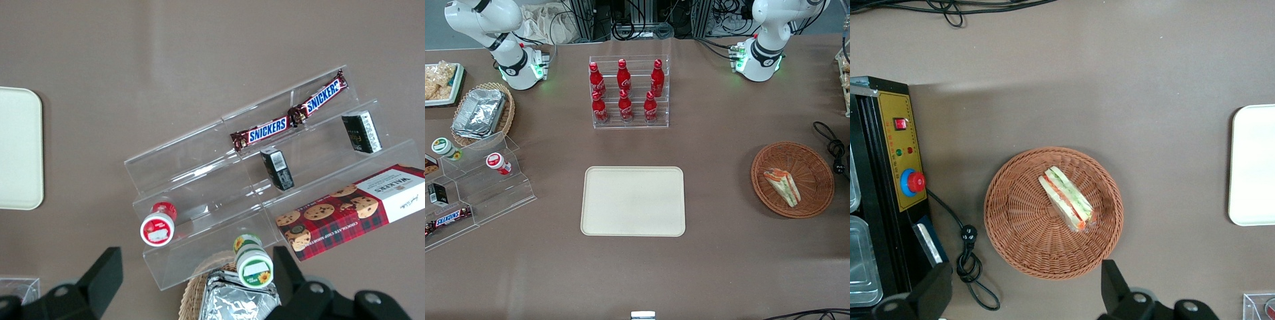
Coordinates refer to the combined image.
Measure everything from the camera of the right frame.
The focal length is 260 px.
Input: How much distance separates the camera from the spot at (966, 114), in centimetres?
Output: 58.1 centimetres.
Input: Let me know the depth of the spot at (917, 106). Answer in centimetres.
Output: 58.3 centimetres.
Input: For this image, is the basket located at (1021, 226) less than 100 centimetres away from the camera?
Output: Yes.
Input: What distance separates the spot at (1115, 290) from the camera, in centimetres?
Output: 11.7 centimetres.
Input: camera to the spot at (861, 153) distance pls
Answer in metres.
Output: 0.454 metres.
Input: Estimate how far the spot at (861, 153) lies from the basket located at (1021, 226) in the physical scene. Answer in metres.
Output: 0.336 metres.
